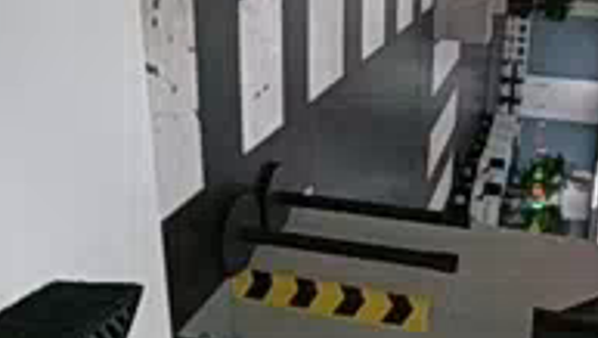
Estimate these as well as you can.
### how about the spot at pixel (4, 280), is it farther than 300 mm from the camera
yes

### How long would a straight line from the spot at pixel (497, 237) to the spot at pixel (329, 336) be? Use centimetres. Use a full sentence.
Taking depth into account, the spot at pixel (497, 237) and the spot at pixel (329, 336) are 93.9 cm apart.

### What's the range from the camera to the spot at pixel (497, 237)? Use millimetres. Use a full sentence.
The spot at pixel (497, 237) has a depth from the camera of 3116 mm.

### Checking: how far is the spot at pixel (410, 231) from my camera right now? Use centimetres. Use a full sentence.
The spot at pixel (410, 231) lies at roughly 327.9 cm from the camera.

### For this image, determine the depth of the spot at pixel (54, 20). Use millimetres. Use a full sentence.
In this image, the depth of the spot at pixel (54, 20) is roughly 557 mm.

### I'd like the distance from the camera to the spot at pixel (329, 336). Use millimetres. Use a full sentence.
In camera coordinates, the spot at pixel (329, 336) has a depth of 2769 mm.

